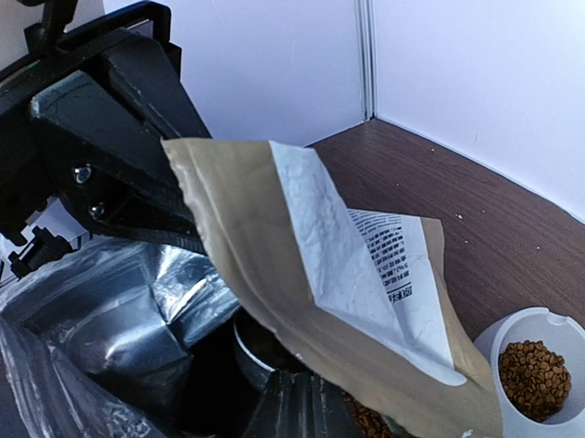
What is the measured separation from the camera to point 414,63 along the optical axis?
0.604m

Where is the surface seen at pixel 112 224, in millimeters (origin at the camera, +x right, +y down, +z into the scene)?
(-64, 3, 96)

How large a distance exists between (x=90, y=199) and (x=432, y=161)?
23.47 inches

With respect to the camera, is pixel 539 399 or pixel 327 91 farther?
pixel 327 91

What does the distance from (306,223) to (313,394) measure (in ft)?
0.147

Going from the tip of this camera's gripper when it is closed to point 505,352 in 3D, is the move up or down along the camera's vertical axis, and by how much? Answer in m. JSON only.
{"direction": "down", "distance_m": 0.093}

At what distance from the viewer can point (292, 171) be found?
76 mm

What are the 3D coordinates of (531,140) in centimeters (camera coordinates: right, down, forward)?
(43.3, -14.2, 44.8)

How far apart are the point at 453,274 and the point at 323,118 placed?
19.74 inches

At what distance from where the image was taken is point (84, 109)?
2.54 inches

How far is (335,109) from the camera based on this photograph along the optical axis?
737mm

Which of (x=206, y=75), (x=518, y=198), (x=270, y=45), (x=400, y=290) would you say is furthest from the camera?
(x=270, y=45)

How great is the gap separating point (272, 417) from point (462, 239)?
42.6 centimetres

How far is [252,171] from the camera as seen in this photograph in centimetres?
6.9

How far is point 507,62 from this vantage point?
0.421 m

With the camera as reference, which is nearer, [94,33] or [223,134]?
[94,33]

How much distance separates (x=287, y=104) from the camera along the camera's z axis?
656 mm

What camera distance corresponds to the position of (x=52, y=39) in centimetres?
6.7

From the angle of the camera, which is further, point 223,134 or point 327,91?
point 327,91

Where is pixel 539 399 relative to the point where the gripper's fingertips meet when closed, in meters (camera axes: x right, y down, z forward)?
(0.239, 0.127, 0.112)

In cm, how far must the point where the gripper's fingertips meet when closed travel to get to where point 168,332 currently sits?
5.1

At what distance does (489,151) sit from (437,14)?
0.989 ft

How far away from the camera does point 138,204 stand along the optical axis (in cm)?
10.0

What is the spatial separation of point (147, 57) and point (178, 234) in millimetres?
57

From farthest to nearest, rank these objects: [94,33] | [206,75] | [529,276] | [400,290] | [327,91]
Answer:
[327,91]
[206,75]
[529,276]
[400,290]
[94,33]

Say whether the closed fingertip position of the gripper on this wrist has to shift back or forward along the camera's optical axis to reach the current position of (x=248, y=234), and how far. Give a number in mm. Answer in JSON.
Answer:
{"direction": "back", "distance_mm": 29}

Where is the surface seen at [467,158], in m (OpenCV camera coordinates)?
(0.354, -0.122, 0.570)
